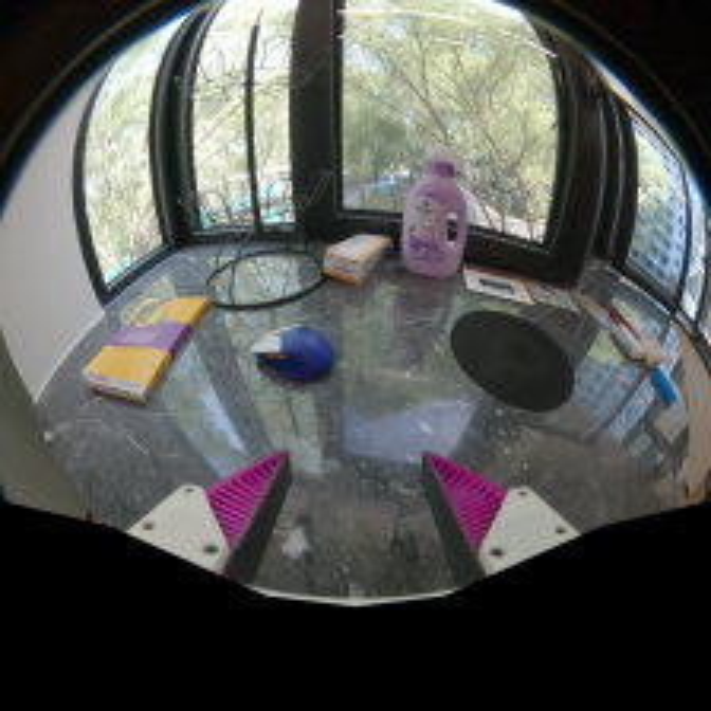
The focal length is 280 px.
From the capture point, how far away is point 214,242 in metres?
0.718

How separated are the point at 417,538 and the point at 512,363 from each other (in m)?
0.276

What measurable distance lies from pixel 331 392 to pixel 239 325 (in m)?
0.203

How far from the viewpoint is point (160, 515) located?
0.069 m

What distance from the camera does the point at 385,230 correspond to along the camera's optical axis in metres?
0.593

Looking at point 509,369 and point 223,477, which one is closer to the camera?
point 223,477

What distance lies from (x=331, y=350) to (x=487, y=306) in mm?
310

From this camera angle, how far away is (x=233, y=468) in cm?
23.5

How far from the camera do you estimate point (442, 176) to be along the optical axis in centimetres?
40.6

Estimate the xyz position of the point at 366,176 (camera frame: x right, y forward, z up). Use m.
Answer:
(0.025, 0.565, 0.426)

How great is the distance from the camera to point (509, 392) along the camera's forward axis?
31.4cm

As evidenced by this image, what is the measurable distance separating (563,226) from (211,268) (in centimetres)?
85.5

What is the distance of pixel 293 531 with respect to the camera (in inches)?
7.64

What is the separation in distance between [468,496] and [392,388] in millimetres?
216

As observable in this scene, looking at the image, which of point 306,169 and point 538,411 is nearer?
point 538,411

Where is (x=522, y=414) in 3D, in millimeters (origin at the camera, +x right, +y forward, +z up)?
(201, 287, -72)

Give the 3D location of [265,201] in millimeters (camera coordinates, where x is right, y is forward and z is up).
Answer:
(-245, 639, 413)

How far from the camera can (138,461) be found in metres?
0.220

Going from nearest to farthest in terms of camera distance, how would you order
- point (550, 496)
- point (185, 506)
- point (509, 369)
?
point (185, 506) < point (550, 496) < point (509, 369)

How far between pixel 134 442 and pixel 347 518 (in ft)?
0.857

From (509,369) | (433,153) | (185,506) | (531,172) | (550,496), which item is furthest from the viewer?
(531,172)

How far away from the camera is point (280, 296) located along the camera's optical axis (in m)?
0.472
